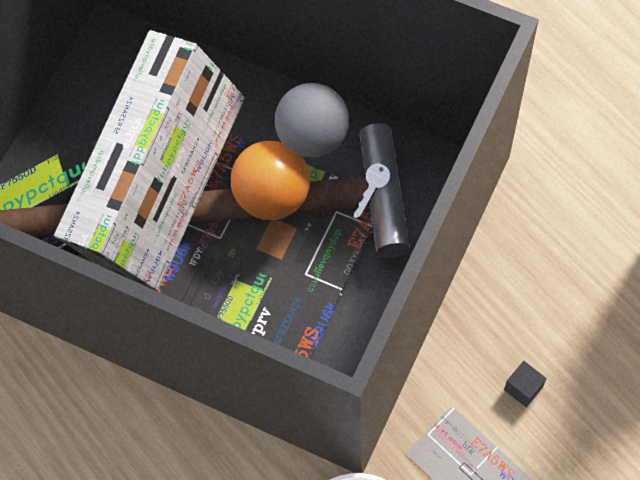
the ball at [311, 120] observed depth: 105 cm
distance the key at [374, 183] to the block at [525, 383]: 20 cm
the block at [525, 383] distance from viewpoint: 108 cm
